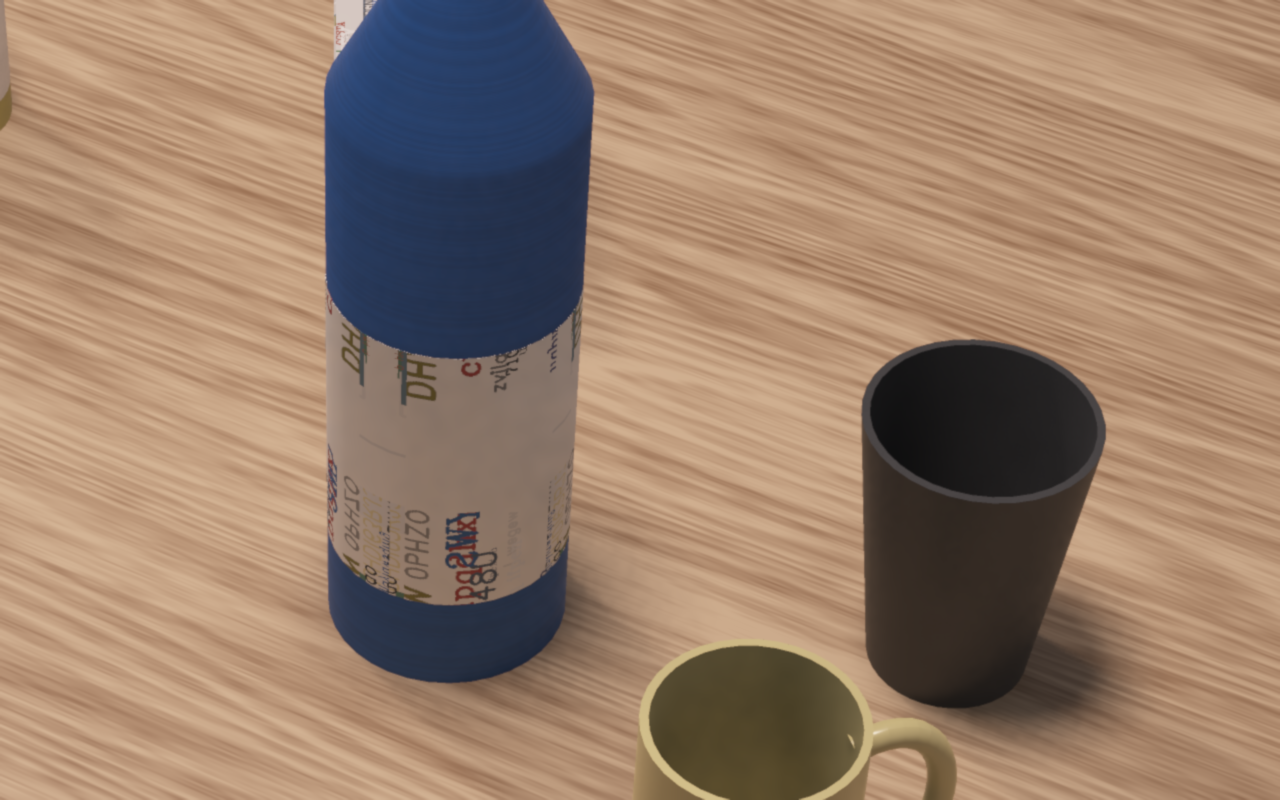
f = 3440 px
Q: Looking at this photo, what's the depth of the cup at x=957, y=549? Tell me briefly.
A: Close to 1.18 m.
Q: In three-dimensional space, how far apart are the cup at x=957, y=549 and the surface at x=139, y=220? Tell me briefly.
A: Estimated: 0.42 m.
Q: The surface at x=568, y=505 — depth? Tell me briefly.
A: 1.23 m, roughly.
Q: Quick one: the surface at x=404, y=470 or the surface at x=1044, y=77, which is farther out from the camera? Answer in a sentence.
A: The surface at x=1044, y=77 lies farther out.
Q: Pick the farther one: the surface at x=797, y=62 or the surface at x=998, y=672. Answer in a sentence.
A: The surface at x=797, y=62 is farther.
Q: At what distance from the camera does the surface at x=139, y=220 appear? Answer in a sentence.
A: It's 1.43 m away.
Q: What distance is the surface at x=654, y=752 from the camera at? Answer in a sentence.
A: The camera is 1.07 m from the surface at x=654, y=752.
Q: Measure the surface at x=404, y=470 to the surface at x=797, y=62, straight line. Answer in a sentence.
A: They're about 0.43 m apart.
